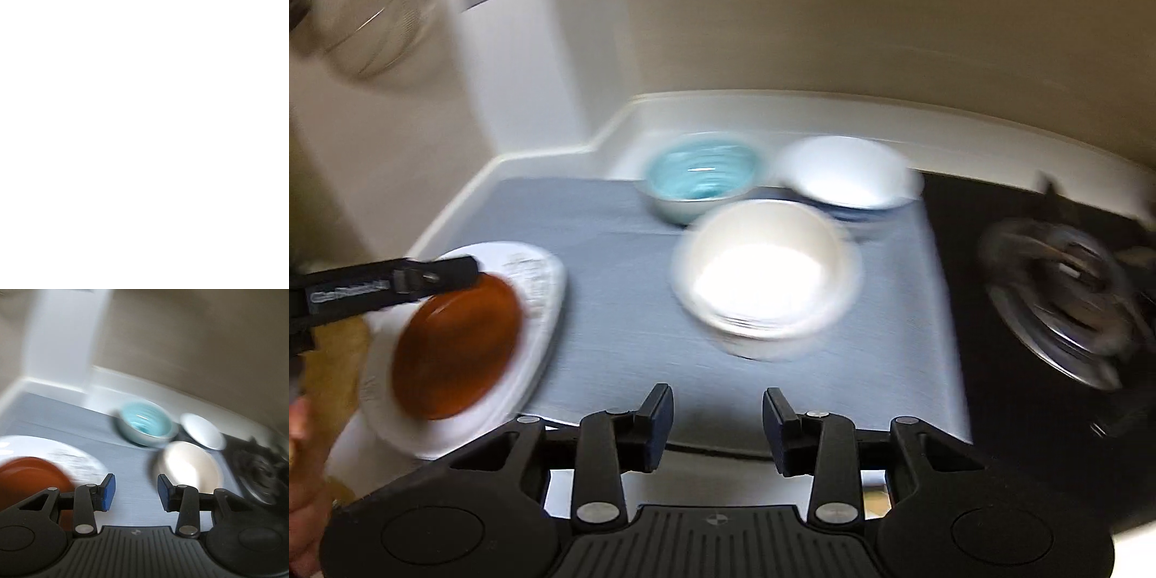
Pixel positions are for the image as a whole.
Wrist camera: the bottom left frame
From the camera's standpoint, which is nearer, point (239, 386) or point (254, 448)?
point (254, 448)

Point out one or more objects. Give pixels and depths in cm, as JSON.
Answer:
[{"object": "white bowl", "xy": [203, 431], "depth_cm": 44.0}, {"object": "brown plate", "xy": [24, 480], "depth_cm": 19.7}, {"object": "teal bowl", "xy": [146, 424], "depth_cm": 41.1}, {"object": "white patterned plate", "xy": [48, 452], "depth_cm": 23.5}, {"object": "burner", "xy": [285, 473], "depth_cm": 50.3}, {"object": "cream bowl", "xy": [190, 466], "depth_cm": 36.0}]

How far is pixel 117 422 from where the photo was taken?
0.392 m

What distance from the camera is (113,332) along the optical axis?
1.360ft

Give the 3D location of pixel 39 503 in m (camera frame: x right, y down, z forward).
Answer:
(-0.055, 0.037, 0.075)

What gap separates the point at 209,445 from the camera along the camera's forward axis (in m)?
0.414

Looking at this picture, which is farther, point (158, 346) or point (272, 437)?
point (272, 437)

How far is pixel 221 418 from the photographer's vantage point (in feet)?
2.026

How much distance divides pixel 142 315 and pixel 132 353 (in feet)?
0.380

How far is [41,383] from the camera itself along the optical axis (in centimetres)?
33.0

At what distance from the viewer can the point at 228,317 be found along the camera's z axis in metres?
0.397

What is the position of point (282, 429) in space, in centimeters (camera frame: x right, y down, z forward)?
(74.9, -2.3, 73.4)

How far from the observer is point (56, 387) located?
34.2 centimetres

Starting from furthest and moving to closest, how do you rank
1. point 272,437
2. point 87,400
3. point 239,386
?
1. point 272,437
2. point 239,386
3. point 87,400

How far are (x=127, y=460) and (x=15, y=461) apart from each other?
7.80 inches

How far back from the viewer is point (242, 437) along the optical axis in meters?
0.619

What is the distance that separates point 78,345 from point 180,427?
28.7 cm

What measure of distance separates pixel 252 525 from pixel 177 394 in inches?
20.50
